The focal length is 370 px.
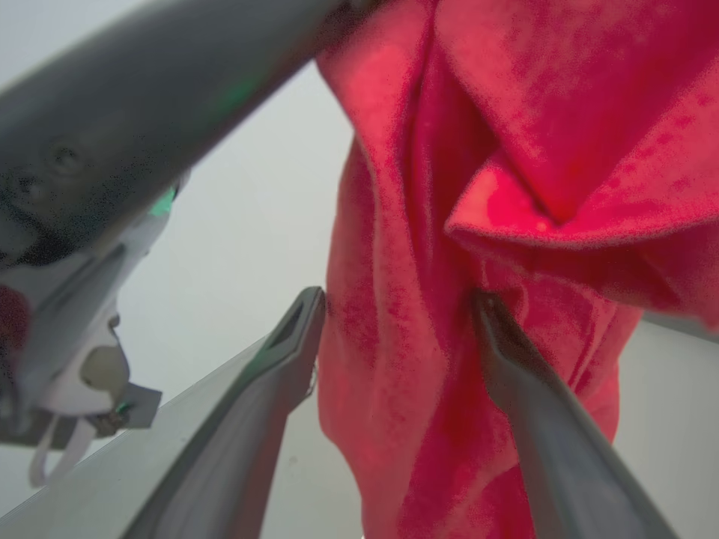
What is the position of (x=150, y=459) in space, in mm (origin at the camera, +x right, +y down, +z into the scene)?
(-379, 346, 685)

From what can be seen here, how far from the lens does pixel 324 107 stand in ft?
2.516

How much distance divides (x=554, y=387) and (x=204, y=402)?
817 millimetres

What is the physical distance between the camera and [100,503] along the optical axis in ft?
2.058

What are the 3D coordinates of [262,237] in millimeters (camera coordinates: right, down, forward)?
(-200, -66, 778)

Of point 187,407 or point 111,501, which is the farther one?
point 187,407

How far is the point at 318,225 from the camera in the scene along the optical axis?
86.1cm

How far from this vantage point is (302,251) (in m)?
0.855

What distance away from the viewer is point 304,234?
0.845 meters

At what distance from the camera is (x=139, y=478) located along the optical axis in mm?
651

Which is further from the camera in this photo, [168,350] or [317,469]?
[168,350]

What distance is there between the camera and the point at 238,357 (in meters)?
0.843

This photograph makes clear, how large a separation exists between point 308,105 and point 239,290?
1.325 feet

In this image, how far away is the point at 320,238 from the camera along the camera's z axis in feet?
2.870

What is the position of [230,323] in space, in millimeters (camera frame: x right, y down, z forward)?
(-272, 113, 796)

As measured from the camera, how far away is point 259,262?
793 millimetres

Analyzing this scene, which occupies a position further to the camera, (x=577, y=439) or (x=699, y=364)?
(x=699, y=364)

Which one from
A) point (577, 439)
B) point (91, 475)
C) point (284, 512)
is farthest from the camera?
point (91, 475)

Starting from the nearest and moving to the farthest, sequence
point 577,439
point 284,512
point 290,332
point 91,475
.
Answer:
point 577,439 < point 290,332 < point 284,512 < point 91,475

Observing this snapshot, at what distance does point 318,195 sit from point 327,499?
0.592 m

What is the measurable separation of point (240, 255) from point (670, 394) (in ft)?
2.736

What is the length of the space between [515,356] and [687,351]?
2.739 feet

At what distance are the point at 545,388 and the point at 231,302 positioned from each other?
774 millimetres
